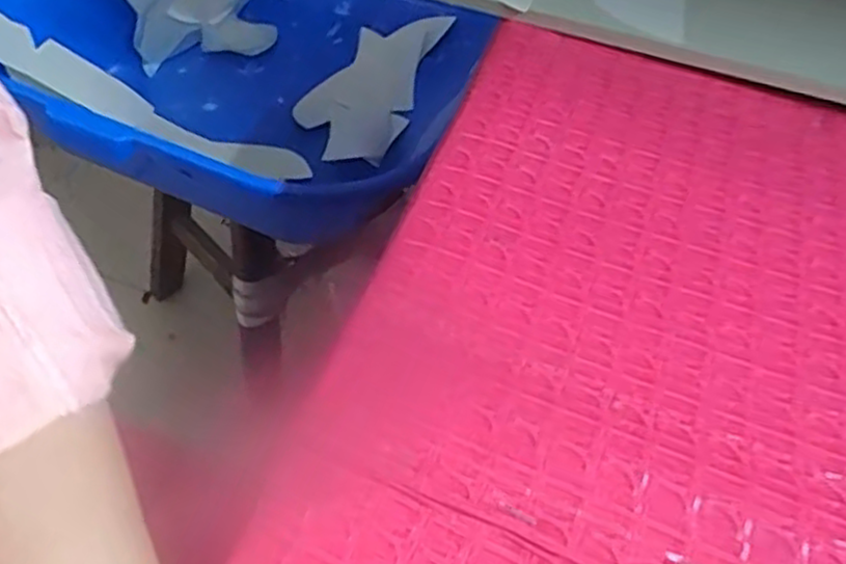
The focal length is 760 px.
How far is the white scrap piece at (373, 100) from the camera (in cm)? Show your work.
Edges: (435, 16), (330, 162)
True size ~ 21.8 cm
Apparent size = sqrt((435 - 330)**2 + (162 - 16)**2) = 180 px
Depth = focal length * true size / apparent size = 760 * 21.8 / 180 = 92.0 cm
